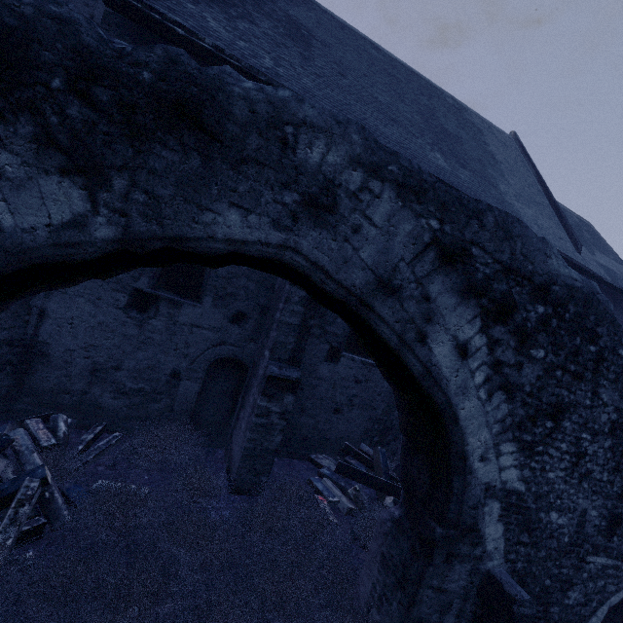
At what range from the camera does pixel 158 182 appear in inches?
82.0

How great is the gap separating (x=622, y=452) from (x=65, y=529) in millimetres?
6213

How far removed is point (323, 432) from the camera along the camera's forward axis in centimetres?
740

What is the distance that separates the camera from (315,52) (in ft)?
26.8

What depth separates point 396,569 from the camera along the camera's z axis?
316 centimetres

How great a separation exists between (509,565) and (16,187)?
5.21 metres

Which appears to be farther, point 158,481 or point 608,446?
point 158,481

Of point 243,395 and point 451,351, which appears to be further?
point 243,395

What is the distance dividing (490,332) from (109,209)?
3190 millimetres

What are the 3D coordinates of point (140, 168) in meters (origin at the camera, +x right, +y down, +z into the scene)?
(-1.12, -0.93, 2.04)

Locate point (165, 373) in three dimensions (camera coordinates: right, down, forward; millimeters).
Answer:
(-2862, 1215, 6125)

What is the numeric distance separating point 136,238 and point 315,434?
6371 millimetres

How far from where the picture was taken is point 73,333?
556 cm

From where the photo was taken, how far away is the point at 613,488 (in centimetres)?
347

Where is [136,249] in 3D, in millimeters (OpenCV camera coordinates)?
(-1183, -419, 2109)

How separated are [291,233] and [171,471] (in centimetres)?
501

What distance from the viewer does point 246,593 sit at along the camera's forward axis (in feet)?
10.4

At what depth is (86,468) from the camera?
15.1ft

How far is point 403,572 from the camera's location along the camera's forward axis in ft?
10.1

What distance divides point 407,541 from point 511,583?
3.19ft

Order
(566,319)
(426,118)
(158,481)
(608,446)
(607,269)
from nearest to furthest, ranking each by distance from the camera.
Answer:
(566,319) < (608,446) < (158,481) < (426,118) < (607,269)

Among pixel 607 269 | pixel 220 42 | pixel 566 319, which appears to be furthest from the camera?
pixel 607 269
